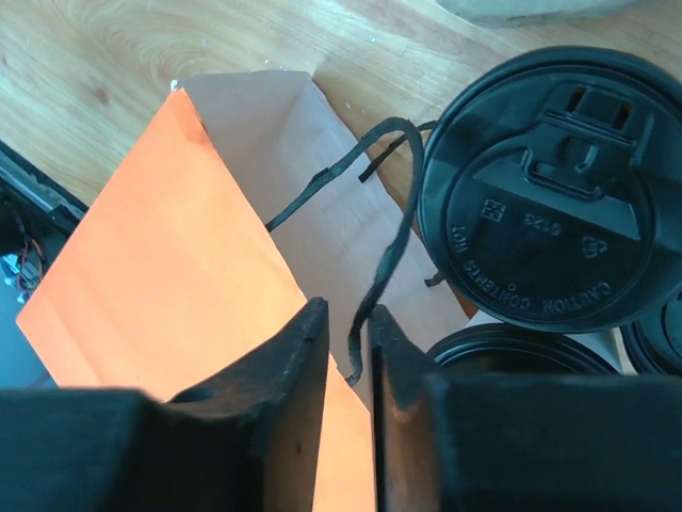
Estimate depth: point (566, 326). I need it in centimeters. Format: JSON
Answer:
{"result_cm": 14.4}
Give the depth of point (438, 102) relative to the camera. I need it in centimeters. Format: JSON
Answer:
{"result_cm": 25.1}
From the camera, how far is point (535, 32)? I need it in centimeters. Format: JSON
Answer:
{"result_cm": 21.6}
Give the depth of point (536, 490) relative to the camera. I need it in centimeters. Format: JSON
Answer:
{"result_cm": 2.9}
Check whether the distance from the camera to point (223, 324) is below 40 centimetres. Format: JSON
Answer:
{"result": true}
